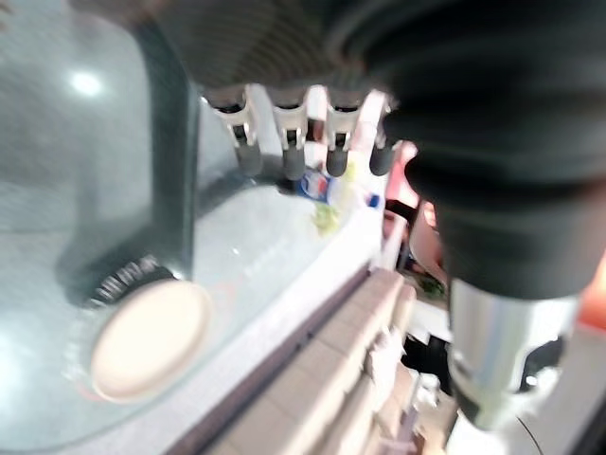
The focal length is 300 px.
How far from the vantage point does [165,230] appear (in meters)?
0.441

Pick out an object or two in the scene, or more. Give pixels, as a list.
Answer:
- cream plate (147,336)

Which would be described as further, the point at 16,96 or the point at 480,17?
the point at 16,96

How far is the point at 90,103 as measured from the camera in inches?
12.60

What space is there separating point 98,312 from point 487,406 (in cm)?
44.0

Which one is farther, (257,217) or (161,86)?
(257,217)

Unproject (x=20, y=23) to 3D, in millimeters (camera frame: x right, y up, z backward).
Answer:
(-255, 196, -255)

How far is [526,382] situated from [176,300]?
45.6cm

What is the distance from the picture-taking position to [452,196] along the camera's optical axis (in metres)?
0.055

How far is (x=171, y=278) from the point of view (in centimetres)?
47.1

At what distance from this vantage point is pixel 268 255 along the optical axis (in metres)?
0.689

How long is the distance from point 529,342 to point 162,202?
442 mm

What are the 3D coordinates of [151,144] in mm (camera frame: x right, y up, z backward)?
(-206, 131, -389)

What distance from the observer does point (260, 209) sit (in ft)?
2.007

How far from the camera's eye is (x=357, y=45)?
0.052 meters

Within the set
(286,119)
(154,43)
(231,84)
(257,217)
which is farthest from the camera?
(257,217)

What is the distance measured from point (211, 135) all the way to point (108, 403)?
43.0 cm

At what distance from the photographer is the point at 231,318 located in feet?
2.102
